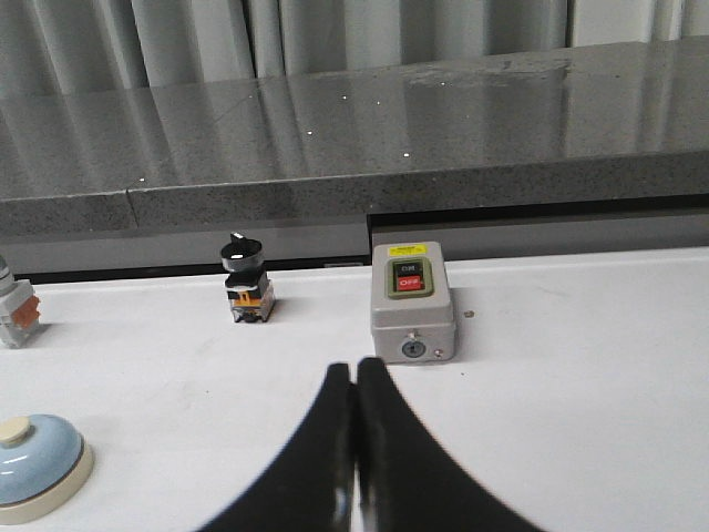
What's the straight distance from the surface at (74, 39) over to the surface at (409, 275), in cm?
I'd say 100.9 cm.
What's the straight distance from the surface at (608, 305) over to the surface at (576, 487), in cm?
I'd say 18.5 cm.
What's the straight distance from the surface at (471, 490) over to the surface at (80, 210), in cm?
I'd say 53.5 cm.
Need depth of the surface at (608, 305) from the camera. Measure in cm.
Estimated at 43.6 cm.
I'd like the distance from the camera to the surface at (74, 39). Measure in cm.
It's about 109.5 cm away.
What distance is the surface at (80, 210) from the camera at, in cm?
Close to 52.4 cm.
